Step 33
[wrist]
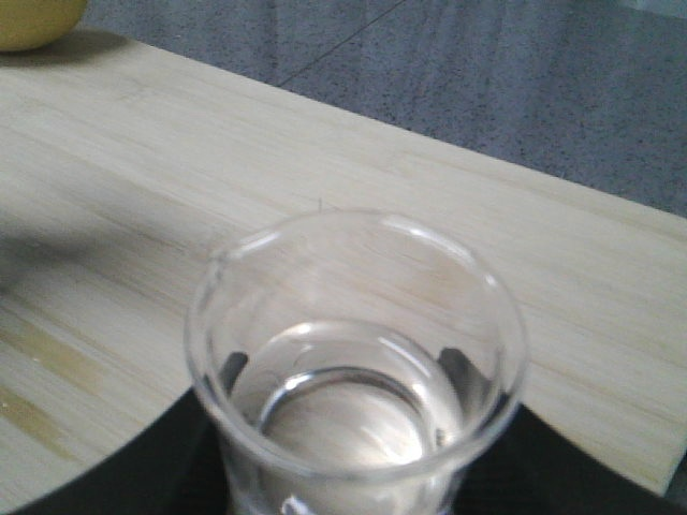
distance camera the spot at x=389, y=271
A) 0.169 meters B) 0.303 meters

A

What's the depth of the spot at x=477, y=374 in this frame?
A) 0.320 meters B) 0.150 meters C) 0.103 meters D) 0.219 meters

C

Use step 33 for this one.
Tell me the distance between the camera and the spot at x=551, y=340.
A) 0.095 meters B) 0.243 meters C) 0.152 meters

C

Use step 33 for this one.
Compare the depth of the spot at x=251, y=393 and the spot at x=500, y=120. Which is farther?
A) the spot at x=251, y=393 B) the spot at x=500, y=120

B

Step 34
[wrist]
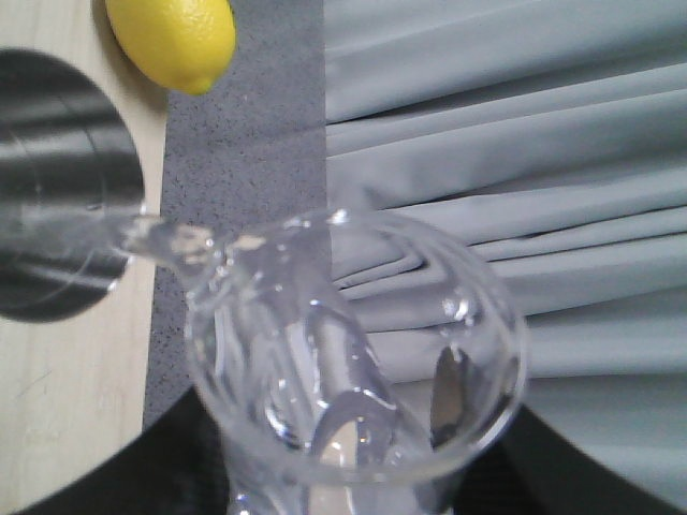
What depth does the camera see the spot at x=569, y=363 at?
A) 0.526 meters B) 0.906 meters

A

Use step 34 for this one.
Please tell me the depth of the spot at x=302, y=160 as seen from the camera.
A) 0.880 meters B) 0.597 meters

B

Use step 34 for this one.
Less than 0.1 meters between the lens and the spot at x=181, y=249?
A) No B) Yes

B

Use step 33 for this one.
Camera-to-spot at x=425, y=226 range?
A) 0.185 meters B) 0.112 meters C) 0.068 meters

A

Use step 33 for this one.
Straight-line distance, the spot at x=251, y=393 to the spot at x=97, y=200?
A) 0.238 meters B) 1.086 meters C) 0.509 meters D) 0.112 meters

D

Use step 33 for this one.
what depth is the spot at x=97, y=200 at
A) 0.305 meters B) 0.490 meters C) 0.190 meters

C

